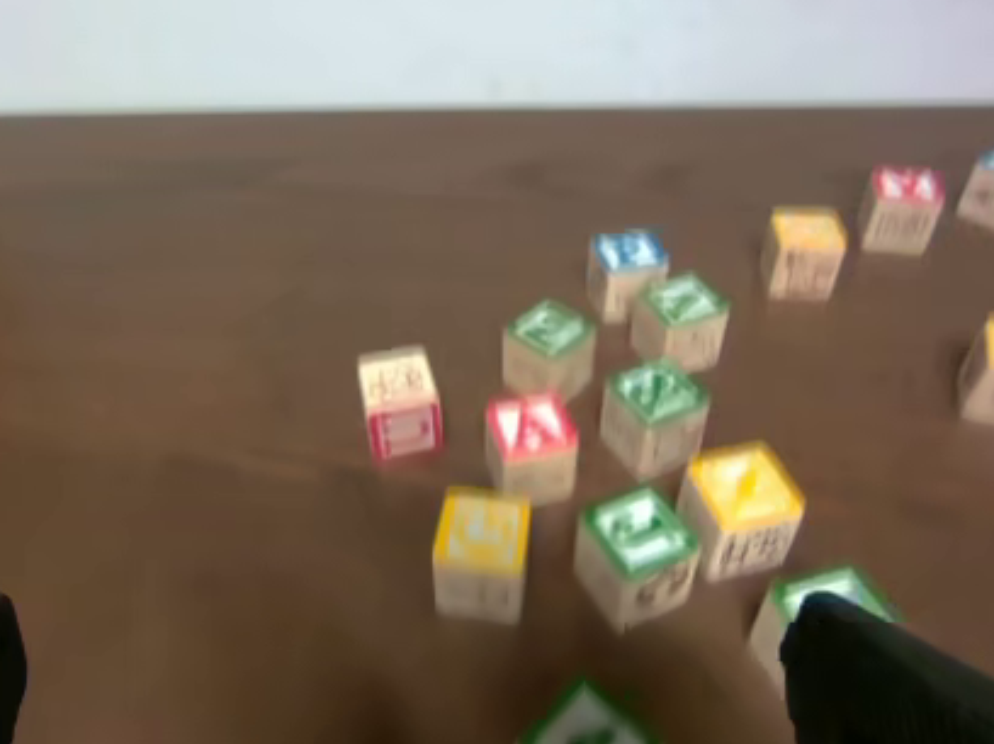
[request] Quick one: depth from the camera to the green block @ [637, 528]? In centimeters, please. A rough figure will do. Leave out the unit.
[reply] 26
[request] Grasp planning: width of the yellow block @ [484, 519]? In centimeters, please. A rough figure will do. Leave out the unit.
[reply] 3
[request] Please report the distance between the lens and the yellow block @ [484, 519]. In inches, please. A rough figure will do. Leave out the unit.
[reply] 11
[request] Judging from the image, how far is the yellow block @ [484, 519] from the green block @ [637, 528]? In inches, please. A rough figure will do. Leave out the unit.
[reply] 2
